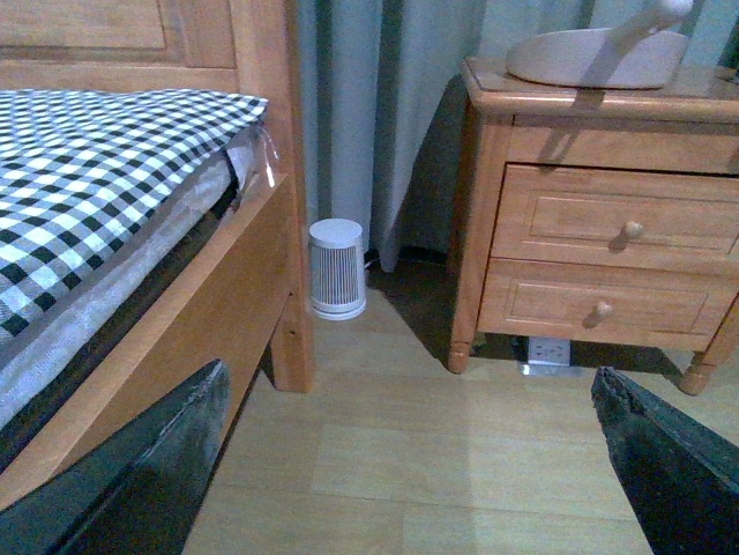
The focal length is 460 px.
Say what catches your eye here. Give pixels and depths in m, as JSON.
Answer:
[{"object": "black-and-white checked cover", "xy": [94, 174], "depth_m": 0.285}]

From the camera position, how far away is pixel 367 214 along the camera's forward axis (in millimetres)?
1011

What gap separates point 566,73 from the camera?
594 millimetres

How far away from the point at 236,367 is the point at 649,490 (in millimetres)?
393

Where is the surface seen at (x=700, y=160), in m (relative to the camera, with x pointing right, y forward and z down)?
(0.426, 0.587, -0.159)

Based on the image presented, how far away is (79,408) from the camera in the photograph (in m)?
0.25

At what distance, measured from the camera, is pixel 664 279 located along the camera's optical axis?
68.0 cm

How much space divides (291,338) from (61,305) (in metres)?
0.49

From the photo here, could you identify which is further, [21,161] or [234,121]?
[234,121]

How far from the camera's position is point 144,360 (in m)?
0.28

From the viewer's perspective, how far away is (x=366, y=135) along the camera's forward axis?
91.1 cm

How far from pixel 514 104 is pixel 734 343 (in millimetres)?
526

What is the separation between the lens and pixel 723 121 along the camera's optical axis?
555 millimetres

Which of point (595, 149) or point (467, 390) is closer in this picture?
point (595, 149)

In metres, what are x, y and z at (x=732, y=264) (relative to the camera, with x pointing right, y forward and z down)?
(0.519, 0.651, -0.028)

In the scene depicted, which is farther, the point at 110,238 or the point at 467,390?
the point at 467,390

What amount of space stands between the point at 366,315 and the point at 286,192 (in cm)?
47.3

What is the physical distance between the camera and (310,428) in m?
0.74
